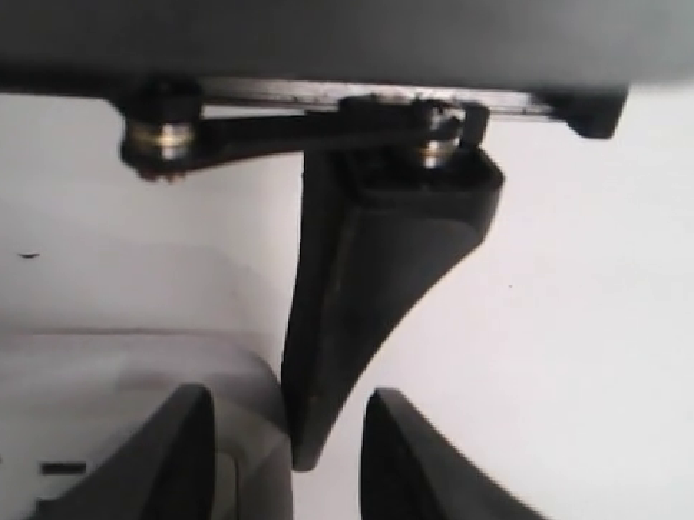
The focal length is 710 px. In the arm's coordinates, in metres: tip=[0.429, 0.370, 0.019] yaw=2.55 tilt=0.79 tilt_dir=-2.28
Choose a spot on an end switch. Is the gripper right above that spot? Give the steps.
End switch: at (224, 503)
Going straight down, the gripper lands at: (277, 487)
Error right in the image ~ -0.010 m
Error up in the image ~ -0.003 m
Image right, in the arm's axes = (cos(yaw), sin(yaw)) = (cos(2.55), sin(2.55)) = (-0.830, 0.558)
Image up, in the arm's axes = (-sin(yaw), cos(yaw)) = (-0.558, -0.830)
Move = error right * image right + error up * image up = -0.010 * (-0.830, 0.558) + (-0.003) * (-0.558, -0.830) = (0.010, -0.003) m
Goal = tip + move = (0.429, 0.370) + (0.010, -0.003) = (0.439, 0.367) m
Length of the move = sqrt(0.010**2 + (-0.003)**2) = 0.010 m
Lined up (within 0.02 m)? 0.010 < 0.02, so yes
